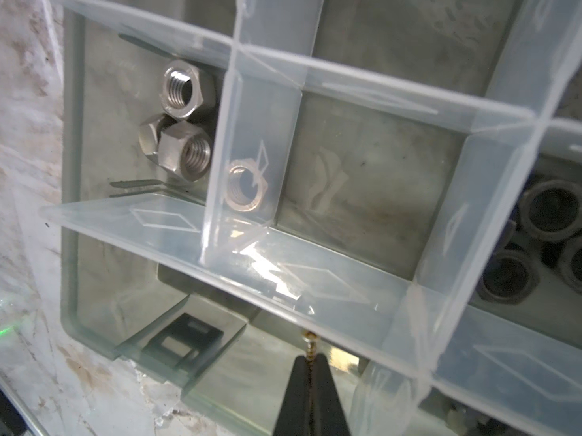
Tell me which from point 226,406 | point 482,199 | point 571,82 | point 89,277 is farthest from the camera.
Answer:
point 89,277

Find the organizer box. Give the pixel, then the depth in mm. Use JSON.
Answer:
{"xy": [70, 179], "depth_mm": 117}

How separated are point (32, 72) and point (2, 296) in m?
0.184

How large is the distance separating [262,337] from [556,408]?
130 millimetres

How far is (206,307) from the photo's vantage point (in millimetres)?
165

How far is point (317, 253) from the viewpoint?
0.403ft

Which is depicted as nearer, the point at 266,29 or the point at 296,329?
the point at 266,29

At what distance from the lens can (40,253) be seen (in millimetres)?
218

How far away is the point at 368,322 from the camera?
0.083 meters

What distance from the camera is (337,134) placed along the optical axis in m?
0.120

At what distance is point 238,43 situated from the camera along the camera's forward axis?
0.070 m

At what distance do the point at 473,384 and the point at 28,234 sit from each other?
29.2cm

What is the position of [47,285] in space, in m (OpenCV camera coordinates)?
(-0.188, 0.049, 0.223)

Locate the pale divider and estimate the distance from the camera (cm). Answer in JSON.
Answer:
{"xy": [224, 266], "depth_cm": 9.3}

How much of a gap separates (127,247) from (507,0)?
0.157 metres

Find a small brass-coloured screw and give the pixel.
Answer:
[311,343]

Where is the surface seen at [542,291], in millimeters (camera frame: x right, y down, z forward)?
(103, 28, 101)

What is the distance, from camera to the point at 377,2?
0.342 ft

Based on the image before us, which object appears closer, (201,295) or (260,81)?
(260,81)

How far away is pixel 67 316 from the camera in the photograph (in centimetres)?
13.6
